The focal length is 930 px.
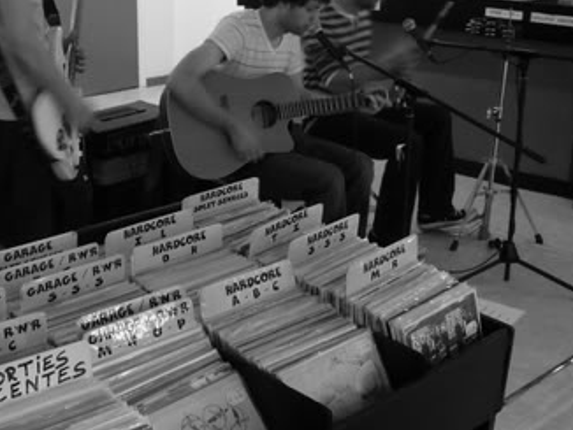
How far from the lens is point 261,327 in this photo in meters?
1.23

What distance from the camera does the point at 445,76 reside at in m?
5.34

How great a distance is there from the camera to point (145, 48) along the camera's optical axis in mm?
7683

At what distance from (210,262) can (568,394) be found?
2.03m

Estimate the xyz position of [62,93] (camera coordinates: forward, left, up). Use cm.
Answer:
(249, 61, 33)

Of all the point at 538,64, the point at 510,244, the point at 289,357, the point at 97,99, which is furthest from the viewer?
the point at 97,99

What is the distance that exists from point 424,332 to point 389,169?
283 cm

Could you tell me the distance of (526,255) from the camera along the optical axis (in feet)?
13.9

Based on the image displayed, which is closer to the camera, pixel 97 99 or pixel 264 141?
pixel 264 141

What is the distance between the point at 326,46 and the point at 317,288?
2.36 m

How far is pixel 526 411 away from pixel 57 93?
5.63ft

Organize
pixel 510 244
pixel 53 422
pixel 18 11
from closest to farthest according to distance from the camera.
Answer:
pixel 53 422
pixel 18 11
pixel 510 244

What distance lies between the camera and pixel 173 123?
320 centimetres

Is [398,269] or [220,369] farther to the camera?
[398,269]

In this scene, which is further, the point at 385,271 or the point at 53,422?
the point at 385,271

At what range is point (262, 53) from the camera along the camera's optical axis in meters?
3.31

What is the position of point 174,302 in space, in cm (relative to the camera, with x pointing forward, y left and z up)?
(117, 14, -11)

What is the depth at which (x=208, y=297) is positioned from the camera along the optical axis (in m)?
1.21

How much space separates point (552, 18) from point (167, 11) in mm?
3867

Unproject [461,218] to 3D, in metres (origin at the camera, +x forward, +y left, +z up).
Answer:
(4.50, -0.82, -0.02)

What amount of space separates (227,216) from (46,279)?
43 cm

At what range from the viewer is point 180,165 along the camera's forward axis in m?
3.24

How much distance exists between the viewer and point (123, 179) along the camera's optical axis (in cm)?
403
